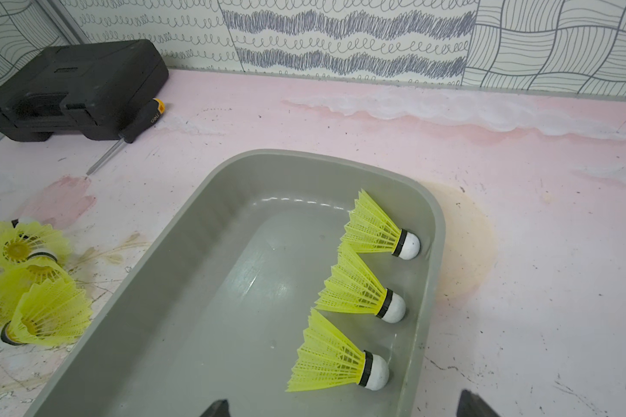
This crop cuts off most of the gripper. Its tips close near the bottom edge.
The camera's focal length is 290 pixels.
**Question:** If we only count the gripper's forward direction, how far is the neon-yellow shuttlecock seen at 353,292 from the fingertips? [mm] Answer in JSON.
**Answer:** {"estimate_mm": 144}

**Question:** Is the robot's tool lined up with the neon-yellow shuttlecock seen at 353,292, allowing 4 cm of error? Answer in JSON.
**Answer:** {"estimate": false}

